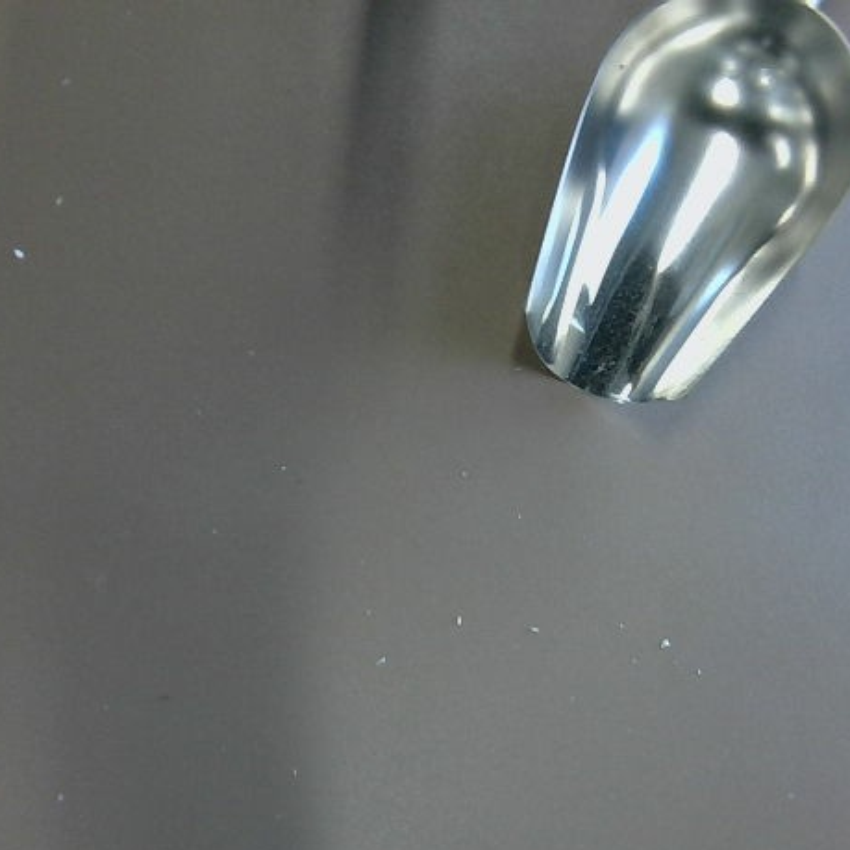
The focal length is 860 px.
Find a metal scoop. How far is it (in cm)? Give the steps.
Position in the image: (697, 204)
Edge pixels: (571, 144), (812, 240)
Apparent size = √((812 − 571)² + (240 − 144)²) = 259 px
Actual size ≈ 9.3 cm
Distance = focal length × actual size / apparent size = 860 × 9.3 / 259 = 30.9 cm
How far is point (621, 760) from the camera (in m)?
0.333
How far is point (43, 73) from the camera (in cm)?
30.6
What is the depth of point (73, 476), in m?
0.309
